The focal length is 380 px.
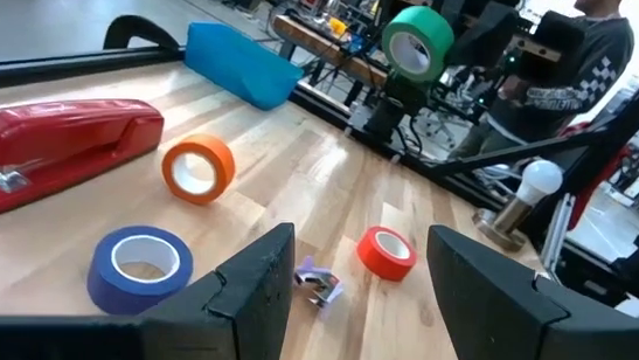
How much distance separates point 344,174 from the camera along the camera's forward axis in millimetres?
588

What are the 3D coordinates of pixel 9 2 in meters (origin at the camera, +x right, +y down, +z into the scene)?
(-2.137, -1.222, 2.644)

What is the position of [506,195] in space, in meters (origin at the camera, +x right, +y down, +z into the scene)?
(0.412, 0.035, 0.820)

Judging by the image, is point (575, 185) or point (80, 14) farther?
point (80, 14)

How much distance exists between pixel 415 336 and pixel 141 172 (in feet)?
0.996

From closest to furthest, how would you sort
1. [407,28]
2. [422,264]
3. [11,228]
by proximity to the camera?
[11,228] → [407,28] → [422,264]

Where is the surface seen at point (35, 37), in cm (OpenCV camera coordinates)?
(-178.3, -89.2, 239.8)

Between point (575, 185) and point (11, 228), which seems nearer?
point (11, 228)

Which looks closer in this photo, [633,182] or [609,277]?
[609,277]

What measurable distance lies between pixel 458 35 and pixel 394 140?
1.334 ft

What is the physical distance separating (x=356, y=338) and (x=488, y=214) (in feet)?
1.595

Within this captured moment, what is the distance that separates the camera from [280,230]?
0.099 metres

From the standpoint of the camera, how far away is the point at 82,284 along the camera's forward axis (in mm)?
246

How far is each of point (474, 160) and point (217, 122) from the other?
48.9cm

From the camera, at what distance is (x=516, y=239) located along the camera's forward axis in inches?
26.76

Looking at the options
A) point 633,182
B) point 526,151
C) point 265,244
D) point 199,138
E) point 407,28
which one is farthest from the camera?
point 633,182

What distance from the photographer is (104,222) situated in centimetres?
29.7

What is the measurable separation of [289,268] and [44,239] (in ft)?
0.814

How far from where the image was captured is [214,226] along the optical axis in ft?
1.152

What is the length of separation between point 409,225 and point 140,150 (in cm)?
36.2

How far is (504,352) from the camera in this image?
68mm

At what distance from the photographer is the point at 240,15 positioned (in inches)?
178.95

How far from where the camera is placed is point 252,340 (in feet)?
0.218
